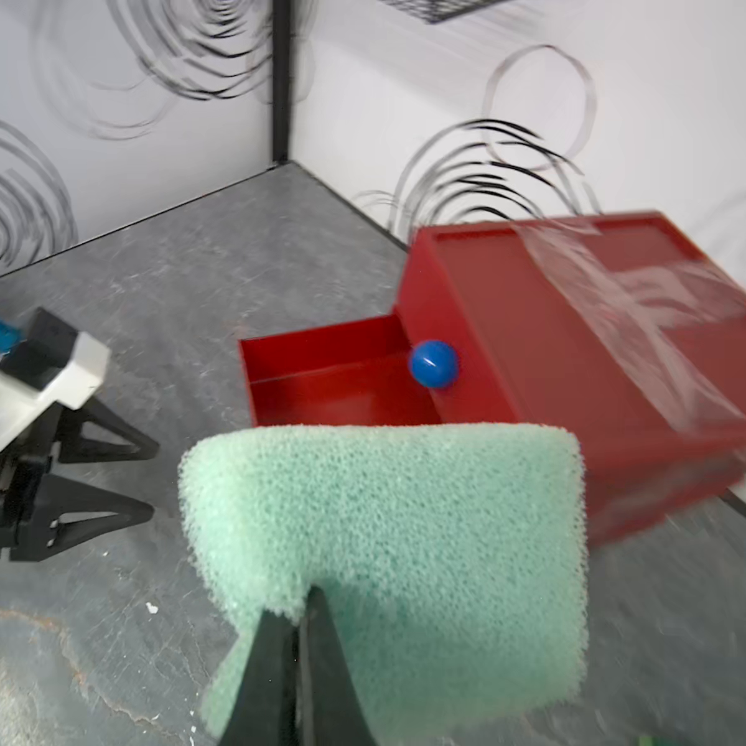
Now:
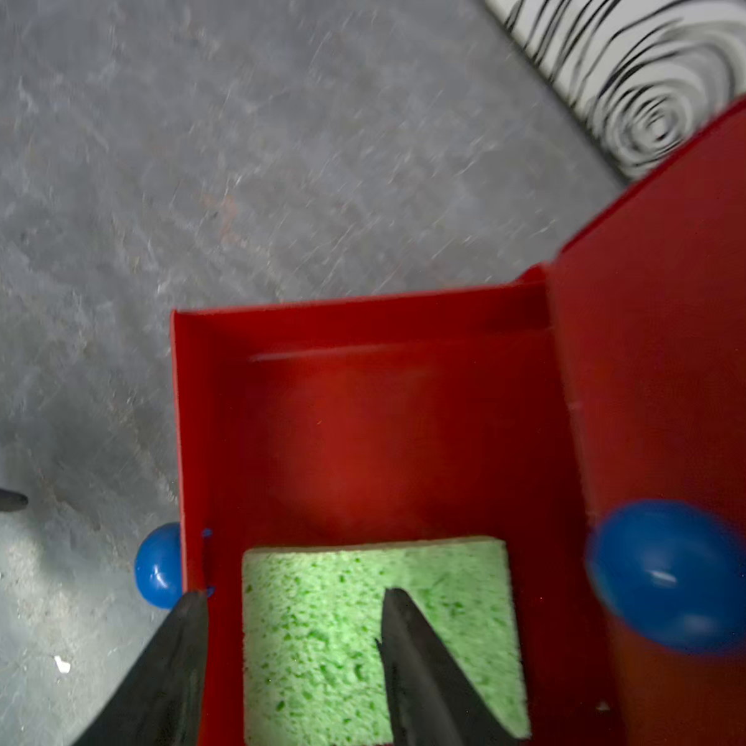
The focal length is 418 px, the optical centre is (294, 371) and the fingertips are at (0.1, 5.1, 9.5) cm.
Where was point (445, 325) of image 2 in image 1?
[365, 349]
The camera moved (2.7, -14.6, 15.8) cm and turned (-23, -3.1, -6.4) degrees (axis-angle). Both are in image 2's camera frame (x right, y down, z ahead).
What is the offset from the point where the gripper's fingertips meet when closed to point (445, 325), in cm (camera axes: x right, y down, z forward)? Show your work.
Same point in image 1: (365, 349)
Lens distortion: small
Corrected for the turn = (365, 349) rotated by (23, 3.1, 6.4) degrees = (410, 177)
Shift in y = 177 - 325 = -148 px
Pixels from centre = 177 - 371 = -194 px
Depth = (focal length * move down - pixels from centre * move ahead) / shift = (418 * (-14.6) - (-194) * 15.8) / (-148) = (-6102.8 - (-3065.2)) / (-148) = -3037.6 / (-148) = 20.5 cm
Right of the camera: about 7.4 cm
Down from the camera: about -2.1 cm
From the fingertips = (right, down, depth) - fingertips = (7.4, -2.1, 20.5) - (0.1, 5.1, 9.5) = (7.3, -7.2, 11.0) cm
Is that point where the fingertips would close? no
